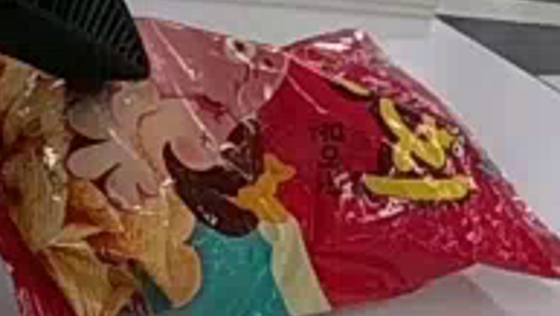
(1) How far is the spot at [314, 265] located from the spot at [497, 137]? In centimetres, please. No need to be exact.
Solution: 25 cm
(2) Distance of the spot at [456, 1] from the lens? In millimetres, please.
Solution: 4312 mm
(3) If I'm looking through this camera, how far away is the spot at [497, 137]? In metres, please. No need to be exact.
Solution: 0.43 m
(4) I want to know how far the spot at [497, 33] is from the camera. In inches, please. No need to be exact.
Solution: 152 in
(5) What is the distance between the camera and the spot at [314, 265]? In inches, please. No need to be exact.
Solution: 9 in
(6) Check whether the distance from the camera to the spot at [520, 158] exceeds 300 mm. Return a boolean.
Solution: true
